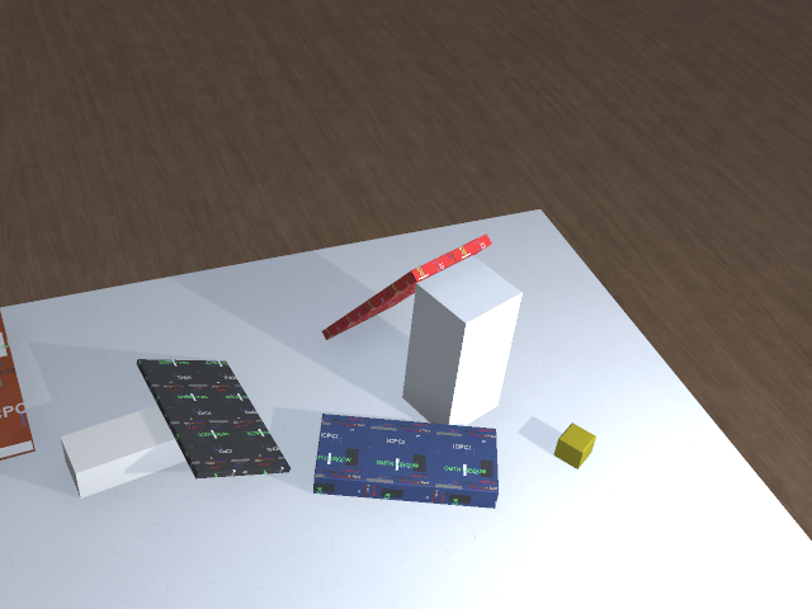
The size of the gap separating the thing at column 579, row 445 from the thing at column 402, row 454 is 6.3 cm.
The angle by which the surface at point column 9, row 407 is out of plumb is 90°.
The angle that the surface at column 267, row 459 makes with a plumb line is 66°.
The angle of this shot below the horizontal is 41°.
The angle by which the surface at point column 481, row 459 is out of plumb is 90°.
